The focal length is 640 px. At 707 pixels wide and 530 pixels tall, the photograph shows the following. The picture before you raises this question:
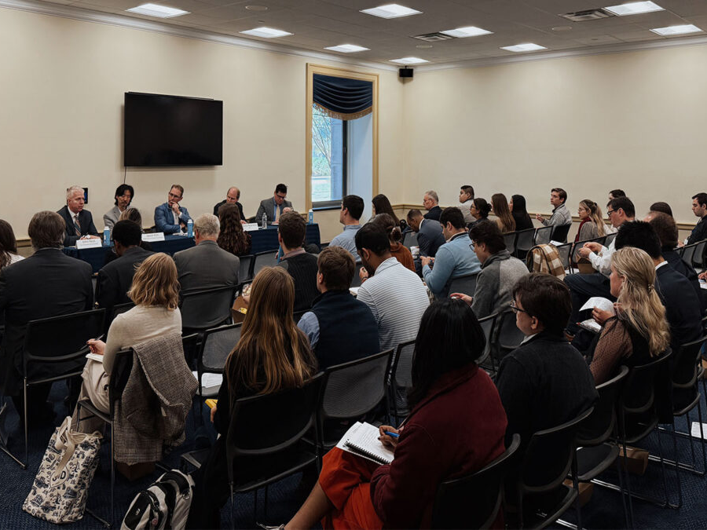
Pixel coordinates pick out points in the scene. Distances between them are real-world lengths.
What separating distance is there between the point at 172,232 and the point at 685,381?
248 inches

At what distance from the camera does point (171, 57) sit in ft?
28.3

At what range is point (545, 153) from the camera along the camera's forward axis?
10.6m

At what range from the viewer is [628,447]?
3.72m

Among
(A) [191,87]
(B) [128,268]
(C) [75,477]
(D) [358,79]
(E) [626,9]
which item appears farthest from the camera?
(D) [358,79]

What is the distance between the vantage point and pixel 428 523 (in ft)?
6.29

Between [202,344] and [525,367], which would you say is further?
[202,344]

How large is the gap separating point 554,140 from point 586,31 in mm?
2213

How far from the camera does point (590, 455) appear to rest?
2842mm

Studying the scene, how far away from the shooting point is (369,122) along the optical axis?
1183 centimetres

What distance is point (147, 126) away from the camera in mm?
8380

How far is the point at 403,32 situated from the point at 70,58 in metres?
4.16

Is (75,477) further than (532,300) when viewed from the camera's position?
Yes

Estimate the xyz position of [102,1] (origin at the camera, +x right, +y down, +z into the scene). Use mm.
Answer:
(-2731, -2877, 7133)

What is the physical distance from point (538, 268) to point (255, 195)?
5.88 metres

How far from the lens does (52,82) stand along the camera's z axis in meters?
7.48

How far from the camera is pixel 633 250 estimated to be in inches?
119

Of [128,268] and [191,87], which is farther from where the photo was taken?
[191,87]

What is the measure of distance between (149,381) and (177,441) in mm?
413

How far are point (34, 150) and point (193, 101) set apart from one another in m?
2.22

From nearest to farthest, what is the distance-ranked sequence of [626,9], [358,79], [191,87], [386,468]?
[386,468]
[626,9]
[191,87]
[358,79]

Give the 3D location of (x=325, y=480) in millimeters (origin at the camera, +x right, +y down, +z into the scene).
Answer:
(-99, 769, 2308)

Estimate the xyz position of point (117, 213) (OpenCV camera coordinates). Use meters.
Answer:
(-2.78, -0.60, 7.72)
